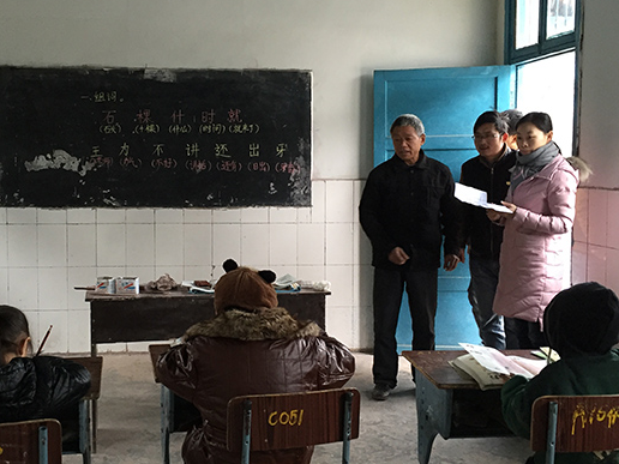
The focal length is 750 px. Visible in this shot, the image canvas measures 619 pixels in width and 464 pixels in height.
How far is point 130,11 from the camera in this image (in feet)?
16.9

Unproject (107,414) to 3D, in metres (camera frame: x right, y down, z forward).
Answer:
(-1.13, 1.02, 4.14)

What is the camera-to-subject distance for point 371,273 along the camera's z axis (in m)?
5.62

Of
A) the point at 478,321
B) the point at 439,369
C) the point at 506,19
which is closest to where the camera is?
the point at 439,369

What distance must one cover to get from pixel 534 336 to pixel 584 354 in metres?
1.74

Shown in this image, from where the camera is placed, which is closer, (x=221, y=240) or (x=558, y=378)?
(x=558, y=378)

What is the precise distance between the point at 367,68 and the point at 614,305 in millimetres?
3647

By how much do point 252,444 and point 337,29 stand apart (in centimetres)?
400

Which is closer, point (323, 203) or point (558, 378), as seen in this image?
point (558, 378)

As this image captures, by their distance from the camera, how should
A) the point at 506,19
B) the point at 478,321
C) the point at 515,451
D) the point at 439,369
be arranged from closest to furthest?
the point at 439,369
the point at 515,451
the point at 478,321
the point at 506,19

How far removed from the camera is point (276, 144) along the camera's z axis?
5.42m

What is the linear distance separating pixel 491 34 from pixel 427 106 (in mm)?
841

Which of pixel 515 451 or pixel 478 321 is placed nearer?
pixel 515 451

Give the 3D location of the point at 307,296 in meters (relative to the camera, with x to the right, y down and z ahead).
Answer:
(-0.01, 0.36, 4.18)

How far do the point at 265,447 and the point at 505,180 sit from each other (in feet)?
9.35

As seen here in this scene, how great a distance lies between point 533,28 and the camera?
5.19 m

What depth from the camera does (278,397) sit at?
2.02 meters

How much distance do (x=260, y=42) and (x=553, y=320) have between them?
12.1ft

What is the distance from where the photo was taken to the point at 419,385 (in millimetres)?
2754

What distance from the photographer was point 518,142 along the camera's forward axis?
392cm

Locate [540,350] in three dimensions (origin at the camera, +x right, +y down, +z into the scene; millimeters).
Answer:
(828, 427, 2793)

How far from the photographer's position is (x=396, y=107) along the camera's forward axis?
5.34 meters

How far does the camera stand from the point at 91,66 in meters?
5.13
